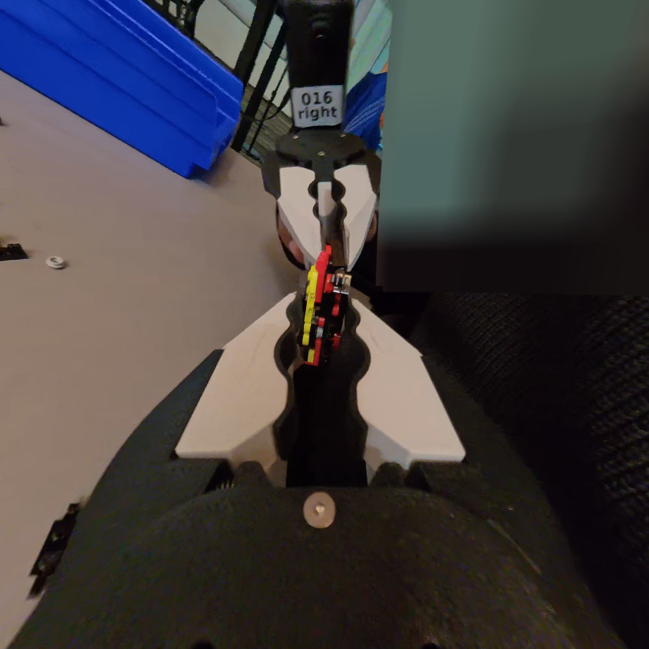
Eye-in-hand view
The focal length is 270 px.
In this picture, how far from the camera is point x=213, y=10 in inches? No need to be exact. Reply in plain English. 146 inches from the camera.
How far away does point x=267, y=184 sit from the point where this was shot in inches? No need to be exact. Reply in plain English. It's about 7 inches away.
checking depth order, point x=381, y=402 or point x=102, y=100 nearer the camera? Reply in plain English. That's point x=381, y=402.
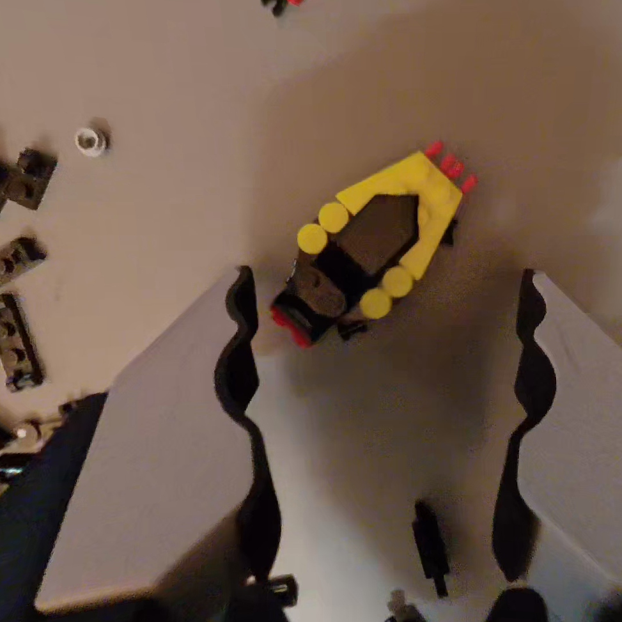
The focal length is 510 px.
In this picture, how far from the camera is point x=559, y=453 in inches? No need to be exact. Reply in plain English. 3 inches from the camera.
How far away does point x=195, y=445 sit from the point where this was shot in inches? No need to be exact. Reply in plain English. It's about 3 inches away.
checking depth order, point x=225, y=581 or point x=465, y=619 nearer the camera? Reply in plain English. That's point x=225, y=581.
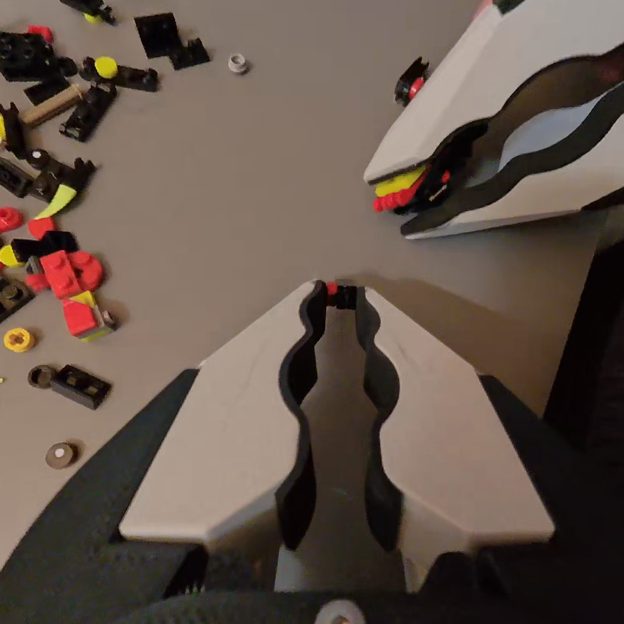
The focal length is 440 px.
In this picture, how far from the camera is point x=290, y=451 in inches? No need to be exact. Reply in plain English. 3 inches from the camera.
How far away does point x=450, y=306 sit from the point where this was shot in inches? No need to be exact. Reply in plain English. It's about 7 inches away.
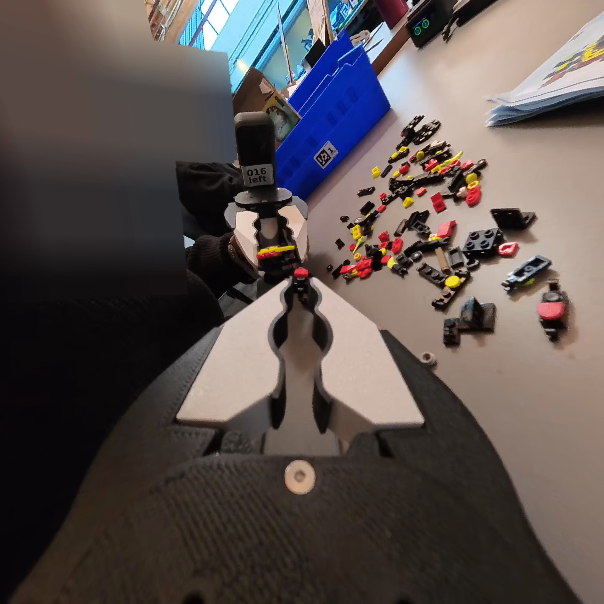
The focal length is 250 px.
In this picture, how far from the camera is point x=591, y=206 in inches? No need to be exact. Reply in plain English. 5 inches from the camera.
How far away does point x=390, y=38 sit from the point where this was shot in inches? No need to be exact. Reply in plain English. It's about 26 inches away.
